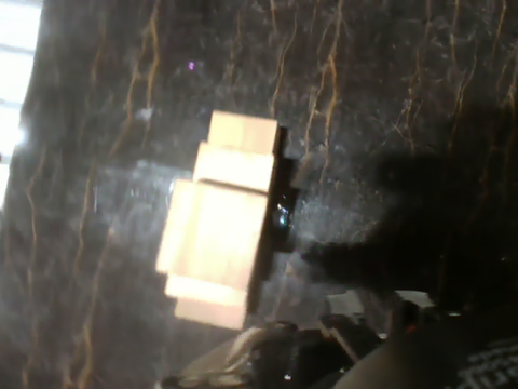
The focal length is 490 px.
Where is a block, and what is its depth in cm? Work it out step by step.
Location: (232, 166)
Edges: (197, 160), (272, 174)
Span in pixels = sqrt((272 - 197)**2 + (174 - 160)**2) = 76 px
Physical span ~ 4.7 cm
Distance = focal length * physical span / span in pixels = 490 * 4.7 / 76 = 30.3 cm
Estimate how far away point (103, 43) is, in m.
0.40
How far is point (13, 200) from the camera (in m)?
0.40
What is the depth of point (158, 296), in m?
0.40
